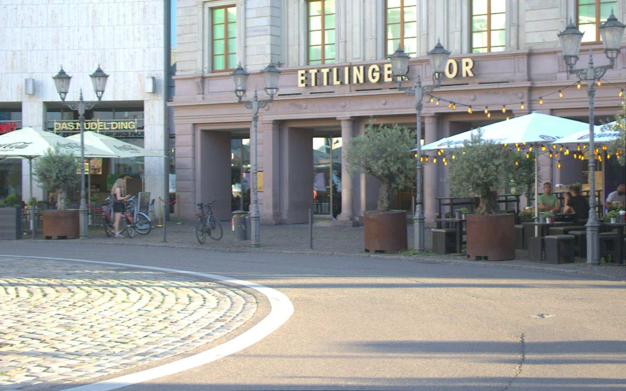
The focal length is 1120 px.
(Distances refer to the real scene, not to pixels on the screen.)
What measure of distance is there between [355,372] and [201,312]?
3835mm

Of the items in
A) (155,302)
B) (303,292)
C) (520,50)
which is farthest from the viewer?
(520,50)

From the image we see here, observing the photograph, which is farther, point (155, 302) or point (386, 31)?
point (386, 31)

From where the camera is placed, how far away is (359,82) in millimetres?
33583

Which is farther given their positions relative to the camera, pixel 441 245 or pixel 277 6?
pixel 277 6

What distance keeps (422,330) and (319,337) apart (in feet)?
3.74

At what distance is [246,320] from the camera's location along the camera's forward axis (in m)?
11.6

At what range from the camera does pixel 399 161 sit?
949 inches

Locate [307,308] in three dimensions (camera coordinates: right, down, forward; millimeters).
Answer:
(-43, 1336, 12903)

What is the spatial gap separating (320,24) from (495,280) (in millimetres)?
20395

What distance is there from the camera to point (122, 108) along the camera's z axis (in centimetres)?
4222

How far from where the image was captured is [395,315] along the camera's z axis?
12325 millimetres

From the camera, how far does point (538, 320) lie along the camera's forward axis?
11812 mm

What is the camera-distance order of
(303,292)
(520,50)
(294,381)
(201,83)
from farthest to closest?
1. (201,83)
2. (520,50)
3. (303,292)
4. (294,381)

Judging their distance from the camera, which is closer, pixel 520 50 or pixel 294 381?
pixel 294 381

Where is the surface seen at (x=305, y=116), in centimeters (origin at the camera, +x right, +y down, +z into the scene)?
(-15, -231, 3477)

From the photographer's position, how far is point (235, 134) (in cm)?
3866

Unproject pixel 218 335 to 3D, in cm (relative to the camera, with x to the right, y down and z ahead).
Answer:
(-86, 134, 1048)

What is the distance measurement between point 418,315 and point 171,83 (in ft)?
90.1

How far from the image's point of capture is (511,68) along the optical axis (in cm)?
3085

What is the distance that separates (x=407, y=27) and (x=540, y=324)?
2380 centimetres

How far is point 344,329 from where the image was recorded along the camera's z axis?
10947mm

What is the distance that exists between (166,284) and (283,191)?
776 inches
